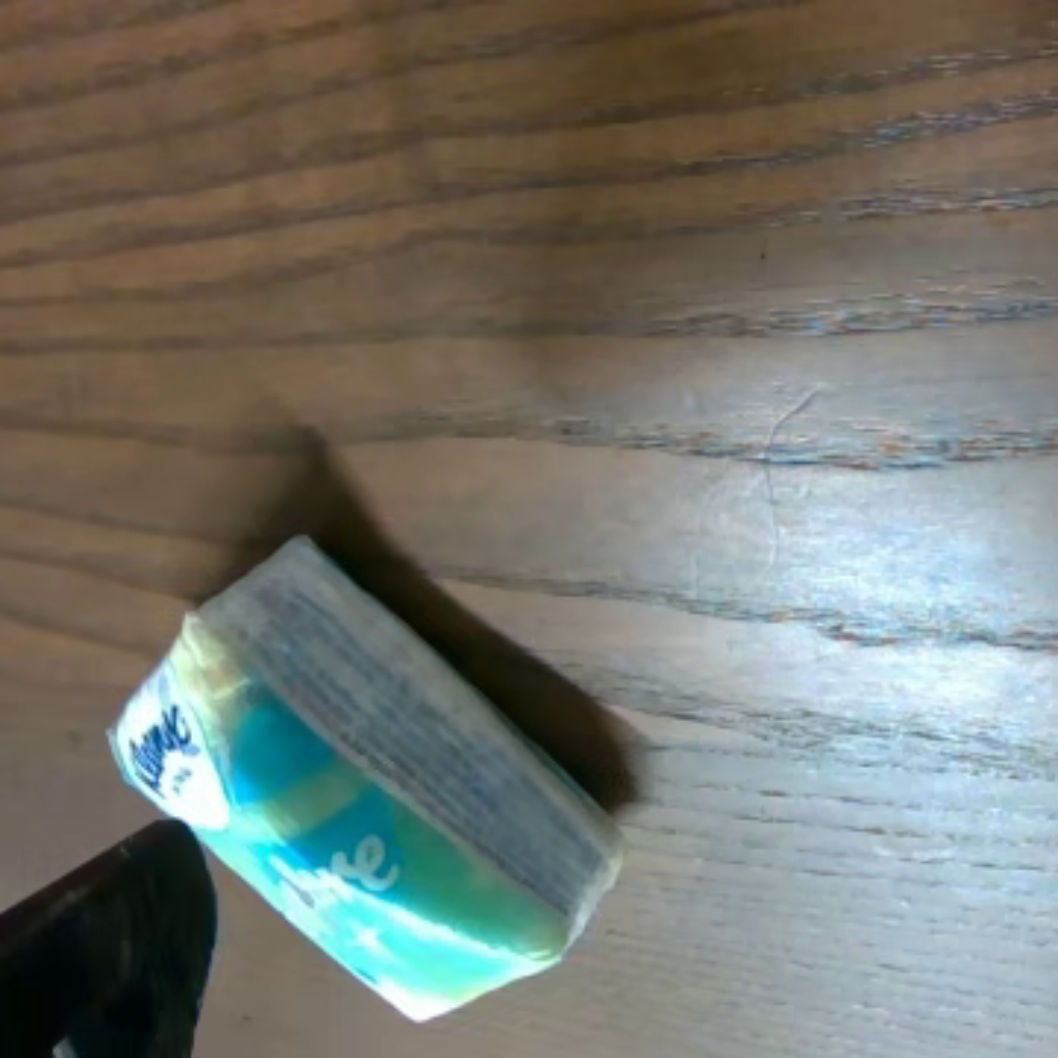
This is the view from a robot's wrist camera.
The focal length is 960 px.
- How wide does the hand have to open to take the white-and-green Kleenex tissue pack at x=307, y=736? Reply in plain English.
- Around 4.4cm across.
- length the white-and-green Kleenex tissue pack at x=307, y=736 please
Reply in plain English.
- It's 7.2cm long.
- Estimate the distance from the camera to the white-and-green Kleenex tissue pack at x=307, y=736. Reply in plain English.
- It's 13.5cm away.
